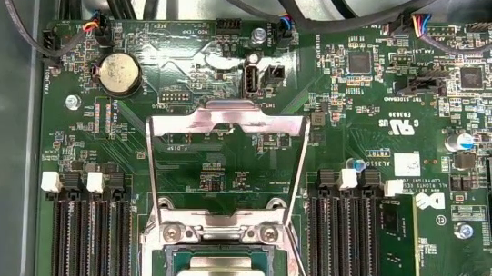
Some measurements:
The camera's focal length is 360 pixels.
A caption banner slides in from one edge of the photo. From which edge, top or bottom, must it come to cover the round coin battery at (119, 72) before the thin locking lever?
Top.
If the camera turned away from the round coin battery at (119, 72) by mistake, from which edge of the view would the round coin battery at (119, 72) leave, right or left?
Left.
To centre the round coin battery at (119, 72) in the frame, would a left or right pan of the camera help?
Left.
